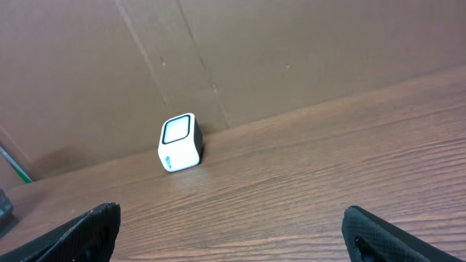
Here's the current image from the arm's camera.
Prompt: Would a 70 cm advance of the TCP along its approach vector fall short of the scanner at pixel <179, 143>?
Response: No.

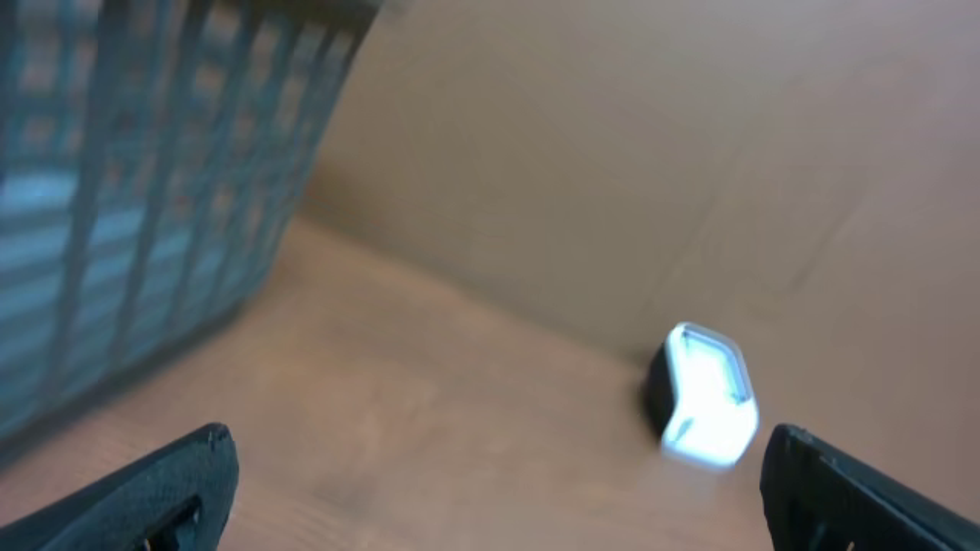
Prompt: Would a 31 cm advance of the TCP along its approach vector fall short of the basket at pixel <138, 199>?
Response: No.

